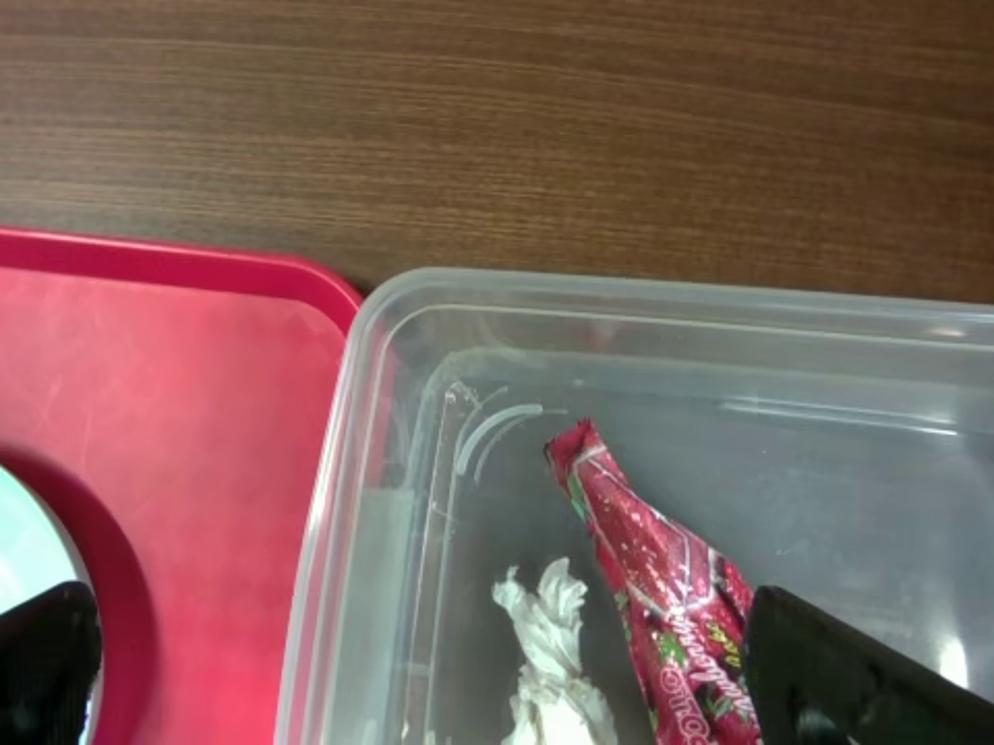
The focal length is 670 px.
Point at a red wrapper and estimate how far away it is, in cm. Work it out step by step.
Pixel: (682, 590)
Edges: (617, 603), (725, 561)
Apparent span = √((725 − 617)² + (603 − 561)²) = 116 px
True span ≈ 3.7 cm
Distance from the camera = focal length × true span / apparent span = 670 × 3.7 / 116 = 21.4 cm
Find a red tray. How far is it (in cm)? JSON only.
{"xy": [125, 363], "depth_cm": 27.2}
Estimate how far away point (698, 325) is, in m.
0.150
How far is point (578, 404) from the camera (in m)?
0.242
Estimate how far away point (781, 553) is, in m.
0.226
